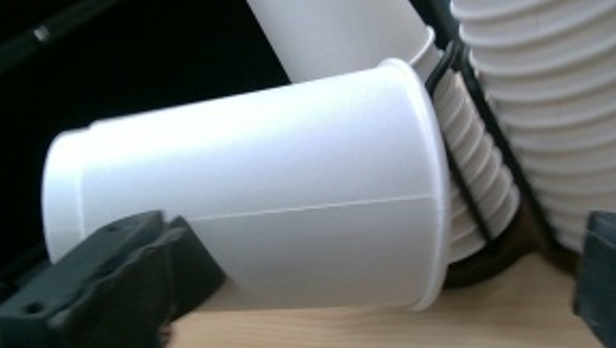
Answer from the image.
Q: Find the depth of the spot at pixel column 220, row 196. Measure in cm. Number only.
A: 13.2
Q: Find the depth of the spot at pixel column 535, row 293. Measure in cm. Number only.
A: 25.5
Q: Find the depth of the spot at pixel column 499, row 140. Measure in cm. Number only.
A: 23.3
